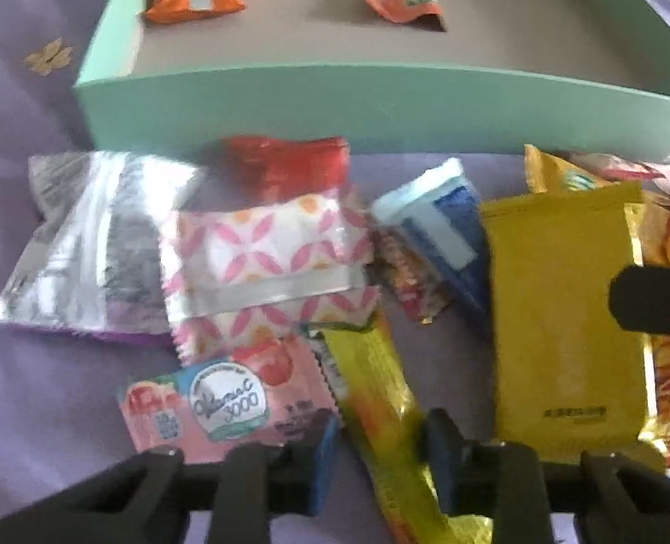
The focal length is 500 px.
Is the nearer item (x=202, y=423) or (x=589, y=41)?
(x=202, y=423)

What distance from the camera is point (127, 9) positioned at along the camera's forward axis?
24.7 centimetres

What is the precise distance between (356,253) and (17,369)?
153 millimetres

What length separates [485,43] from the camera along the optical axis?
31.0 cm

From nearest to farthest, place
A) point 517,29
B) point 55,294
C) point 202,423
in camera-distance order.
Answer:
1. point 202,423
2. point 55,294
3. point 517,29

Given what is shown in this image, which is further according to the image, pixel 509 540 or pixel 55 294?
pixel 55 294

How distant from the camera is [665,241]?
20.6 centimetres

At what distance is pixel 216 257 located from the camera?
0.183 metres

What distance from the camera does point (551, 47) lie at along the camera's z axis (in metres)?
0.322

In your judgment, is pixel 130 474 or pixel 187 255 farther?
pixel 187 255

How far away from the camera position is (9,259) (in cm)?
20.0

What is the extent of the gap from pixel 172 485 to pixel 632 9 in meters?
0.443

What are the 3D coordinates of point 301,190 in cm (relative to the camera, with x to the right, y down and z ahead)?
(-1.4, -3.4, 20.3)

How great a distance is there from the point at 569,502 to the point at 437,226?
0.133m

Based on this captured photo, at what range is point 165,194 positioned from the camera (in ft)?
0.673

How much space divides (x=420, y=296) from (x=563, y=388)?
71 millimetres

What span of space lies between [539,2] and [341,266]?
333mm

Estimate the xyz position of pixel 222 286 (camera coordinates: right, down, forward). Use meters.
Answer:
(-0.042, 0.005, 0.184)

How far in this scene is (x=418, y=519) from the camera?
0.439 ft

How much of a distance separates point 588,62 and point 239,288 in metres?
0.311

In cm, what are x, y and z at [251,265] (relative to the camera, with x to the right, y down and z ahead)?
(-3.2, -0.3, 18.6)

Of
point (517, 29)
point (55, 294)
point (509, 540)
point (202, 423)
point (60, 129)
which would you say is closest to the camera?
point (509, 540)

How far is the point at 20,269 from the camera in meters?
0.184
